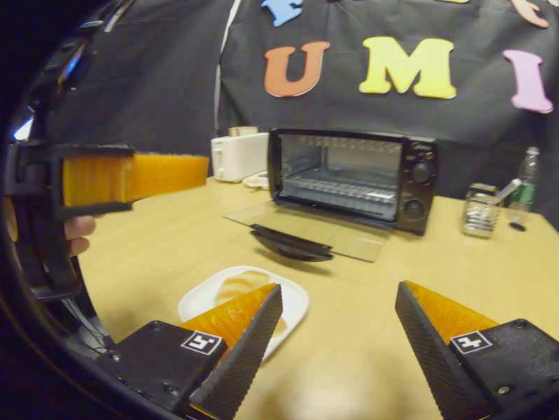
Along the viewing direction, how far away is the plate located at (x=297, y=301)?
=> 25.3 cm
So is point (x=371, y=32) further from the camera than 27 cm, would you say? (Y/N)
=> Y
Depth to point (x=264, y=126), please.
=> 95.3 cm
From the camera's point of view, is point (x=459, y=340) or point (x=302, y=196) farther away?
=> point (x=302, y=196)
the camera and point (x=254, y=340) less than 18 cm apart? (Y/N)
=> Y
Tell me: point (x=487, y=81) or point (x=340, y=346), which is nearer the camera?
=> point (x=340, y=346)
